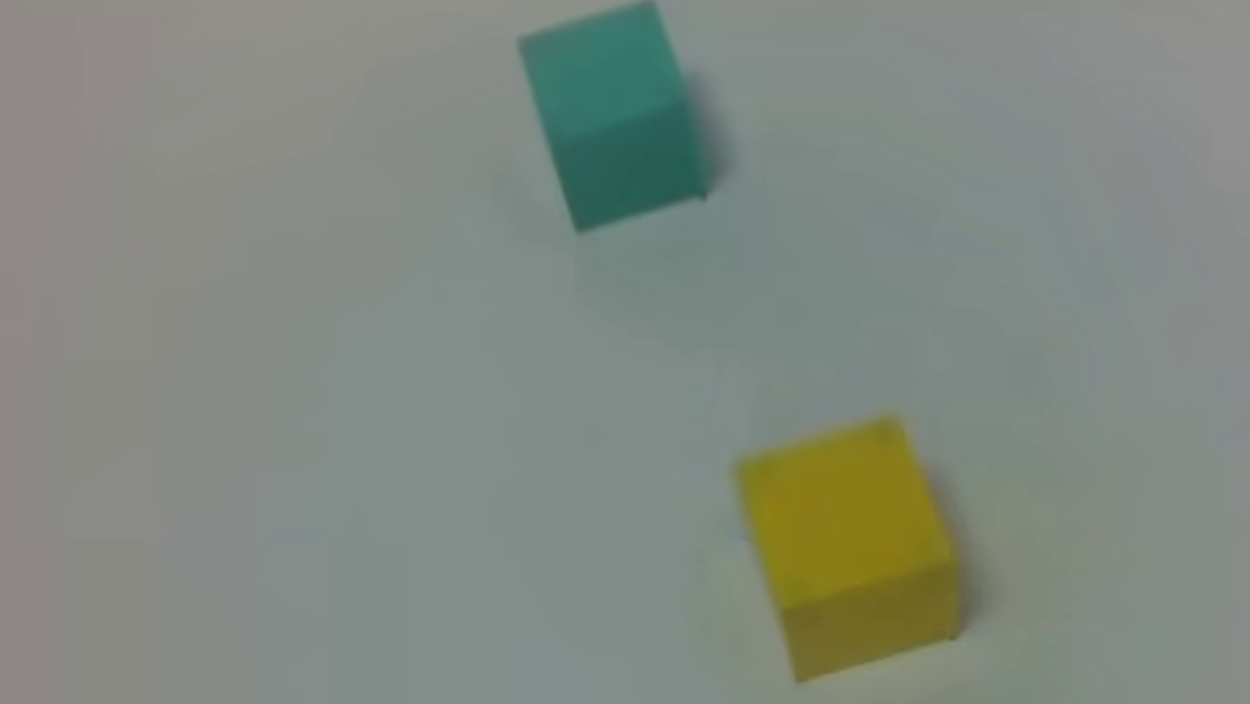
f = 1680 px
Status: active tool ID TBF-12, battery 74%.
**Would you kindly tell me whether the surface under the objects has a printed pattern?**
No, the surface looks plain and greyish, with no printed pattern.

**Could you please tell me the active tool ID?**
TBF-12

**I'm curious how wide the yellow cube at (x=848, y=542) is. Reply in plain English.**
To fit around the yellow cube at (x=848, y=542), the fingers should spread 4.1 cm.

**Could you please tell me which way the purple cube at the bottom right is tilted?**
That cube is yellow, not purple.

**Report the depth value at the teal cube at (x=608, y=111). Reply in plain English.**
The range from the camera to the teal cube at (x=608, y=111) is 44.3 cm.

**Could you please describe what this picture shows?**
Two cubes, one teal and one yellow, sit apart on a plain greyish surface in a slightly blurry view.

